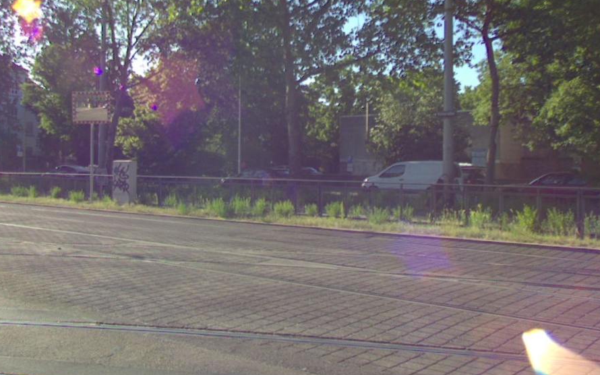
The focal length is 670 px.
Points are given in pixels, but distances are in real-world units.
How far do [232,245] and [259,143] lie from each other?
1753 inches

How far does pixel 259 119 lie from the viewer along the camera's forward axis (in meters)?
55.8

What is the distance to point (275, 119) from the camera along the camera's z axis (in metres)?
56.8

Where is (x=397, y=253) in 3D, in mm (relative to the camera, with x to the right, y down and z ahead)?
(1494, 1002, 11020)

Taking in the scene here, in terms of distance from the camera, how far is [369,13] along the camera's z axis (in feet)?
96.7

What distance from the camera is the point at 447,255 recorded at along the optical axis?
10993 mm

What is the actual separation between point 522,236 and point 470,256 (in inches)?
95.6

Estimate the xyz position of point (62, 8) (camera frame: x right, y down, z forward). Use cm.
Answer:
(-1325, -969, 3563)

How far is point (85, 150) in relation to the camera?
2838 inches

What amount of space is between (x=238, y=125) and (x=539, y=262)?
46.3 m

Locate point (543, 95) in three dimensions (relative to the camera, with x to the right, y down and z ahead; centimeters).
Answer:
(1341, -506, 3943)

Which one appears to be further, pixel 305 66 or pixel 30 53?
pixel 30 53

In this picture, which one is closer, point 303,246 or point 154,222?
point 303,246

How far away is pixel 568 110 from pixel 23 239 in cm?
3185

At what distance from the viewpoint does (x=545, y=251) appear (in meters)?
11.6

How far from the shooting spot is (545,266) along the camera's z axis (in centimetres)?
999

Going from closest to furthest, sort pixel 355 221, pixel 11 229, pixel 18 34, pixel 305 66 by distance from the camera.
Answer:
pixel 11 229 < pixel 355 221 < pixel 305 66 < pixel 18 34

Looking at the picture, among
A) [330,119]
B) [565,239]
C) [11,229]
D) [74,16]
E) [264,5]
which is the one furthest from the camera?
[330,119]

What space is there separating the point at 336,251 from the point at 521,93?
28.4m

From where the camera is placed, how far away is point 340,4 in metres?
30.8

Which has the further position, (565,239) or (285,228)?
(285,228)

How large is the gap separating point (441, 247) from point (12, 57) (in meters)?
45.2

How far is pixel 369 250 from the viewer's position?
37.4ft
